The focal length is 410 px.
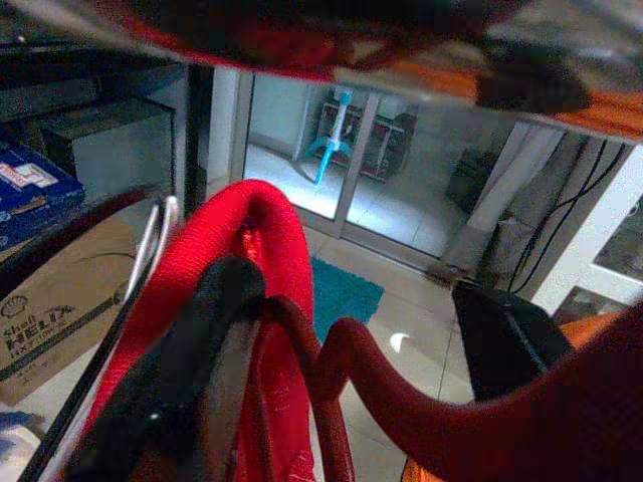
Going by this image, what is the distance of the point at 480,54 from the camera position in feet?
0.197

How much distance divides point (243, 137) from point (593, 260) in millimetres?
1119

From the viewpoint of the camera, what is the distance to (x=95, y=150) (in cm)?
99.3

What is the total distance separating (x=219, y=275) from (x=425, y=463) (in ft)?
0.174

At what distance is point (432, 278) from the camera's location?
1.415m

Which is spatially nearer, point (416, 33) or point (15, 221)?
point (416, 33)

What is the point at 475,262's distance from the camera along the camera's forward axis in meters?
1.259

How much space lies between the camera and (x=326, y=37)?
63 mm

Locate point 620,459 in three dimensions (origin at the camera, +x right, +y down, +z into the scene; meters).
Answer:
(0.035, 0.026, 0.048)

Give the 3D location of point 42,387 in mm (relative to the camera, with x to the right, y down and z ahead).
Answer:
(-607, 320, 878)

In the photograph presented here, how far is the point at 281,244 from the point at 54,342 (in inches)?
37.72

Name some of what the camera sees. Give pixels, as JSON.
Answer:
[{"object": "red hanger", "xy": [352, 372]}]

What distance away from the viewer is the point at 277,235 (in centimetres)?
12.8

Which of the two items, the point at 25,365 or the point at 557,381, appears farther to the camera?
the point at 25,365

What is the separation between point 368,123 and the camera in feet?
4.286

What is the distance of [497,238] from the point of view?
1.163 m

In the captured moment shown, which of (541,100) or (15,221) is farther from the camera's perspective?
(15,221)

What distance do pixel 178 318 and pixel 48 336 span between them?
38.27 inches
